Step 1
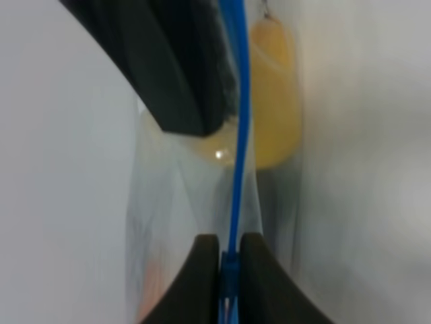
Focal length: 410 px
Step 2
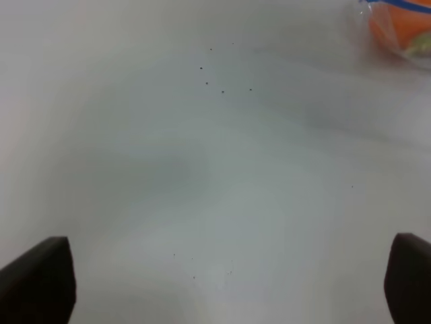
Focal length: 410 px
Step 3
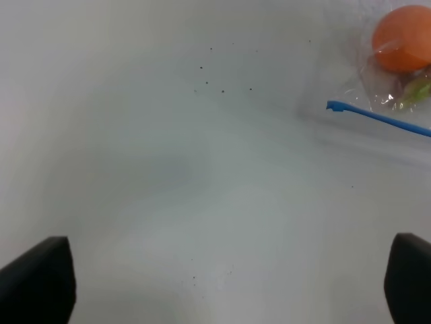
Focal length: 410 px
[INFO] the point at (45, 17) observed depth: 49 centimeters
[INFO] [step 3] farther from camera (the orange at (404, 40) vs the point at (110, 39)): The point at (110, 39)
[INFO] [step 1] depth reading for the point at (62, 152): 27 centimeters
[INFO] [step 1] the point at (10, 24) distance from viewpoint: 26 centimeters
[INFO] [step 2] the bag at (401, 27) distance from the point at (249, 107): 17 centimeters
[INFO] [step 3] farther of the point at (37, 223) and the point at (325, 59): The point at (325, 59)
